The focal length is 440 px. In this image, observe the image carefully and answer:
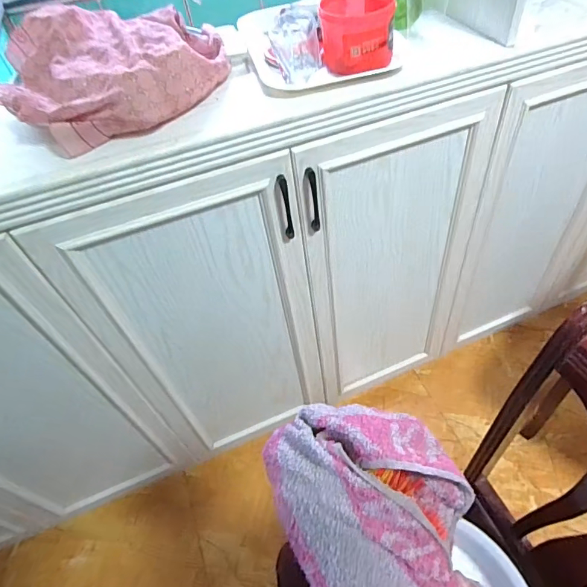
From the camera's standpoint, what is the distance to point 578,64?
28.75 inches

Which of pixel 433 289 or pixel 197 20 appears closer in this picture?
pixel 433 289

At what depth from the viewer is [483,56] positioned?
2.194 ft

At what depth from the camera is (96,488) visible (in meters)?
1.25

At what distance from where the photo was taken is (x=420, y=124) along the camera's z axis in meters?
0.71

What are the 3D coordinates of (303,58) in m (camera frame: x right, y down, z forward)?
(0.015, -0.356, 0.646)

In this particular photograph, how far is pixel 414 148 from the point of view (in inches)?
29.40

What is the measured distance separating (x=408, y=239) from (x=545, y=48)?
0.41 meters

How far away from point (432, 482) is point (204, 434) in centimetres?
93.3

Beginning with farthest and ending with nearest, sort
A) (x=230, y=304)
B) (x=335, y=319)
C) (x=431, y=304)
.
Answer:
(x=431, y=304)
(x=335, y=319)
(x=230, y=304)

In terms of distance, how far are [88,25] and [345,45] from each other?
1.293 feet

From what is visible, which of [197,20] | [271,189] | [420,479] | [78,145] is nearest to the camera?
[420,479]

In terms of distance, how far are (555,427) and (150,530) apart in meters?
1.19

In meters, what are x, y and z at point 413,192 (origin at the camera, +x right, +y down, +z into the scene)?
(0.233, -0.196, 0.825)

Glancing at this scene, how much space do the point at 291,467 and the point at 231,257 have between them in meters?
0.45

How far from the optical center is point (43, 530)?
4.129 ft

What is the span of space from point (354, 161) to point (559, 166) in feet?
1.70

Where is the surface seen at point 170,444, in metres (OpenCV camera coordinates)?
(-0.327, 0.404, 1.223)

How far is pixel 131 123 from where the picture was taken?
59.0 centimetres

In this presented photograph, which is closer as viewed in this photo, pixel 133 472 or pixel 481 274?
pixel 481 274

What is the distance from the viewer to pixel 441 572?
0.35 metres

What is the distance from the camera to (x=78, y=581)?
122.0 centimetres
